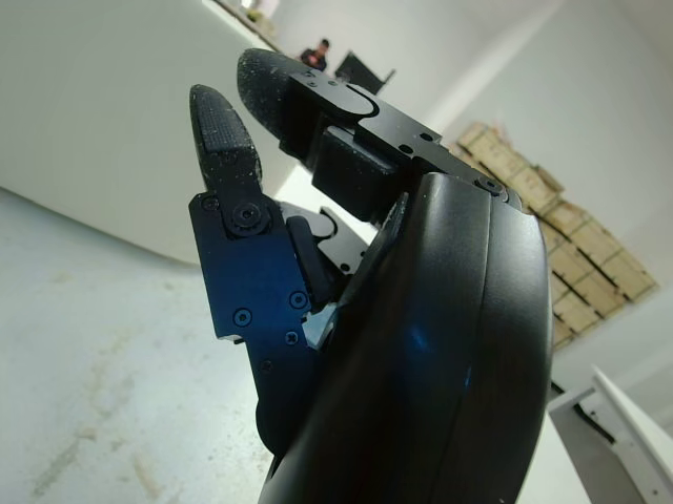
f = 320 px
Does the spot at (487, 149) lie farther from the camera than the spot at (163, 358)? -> Yes.
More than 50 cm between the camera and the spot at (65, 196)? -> No.
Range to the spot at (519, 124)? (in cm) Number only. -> 276
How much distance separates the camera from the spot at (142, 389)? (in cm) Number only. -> 18
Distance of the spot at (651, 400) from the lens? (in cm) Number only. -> 251
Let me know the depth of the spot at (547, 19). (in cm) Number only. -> 258
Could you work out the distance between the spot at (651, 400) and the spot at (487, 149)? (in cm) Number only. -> 250
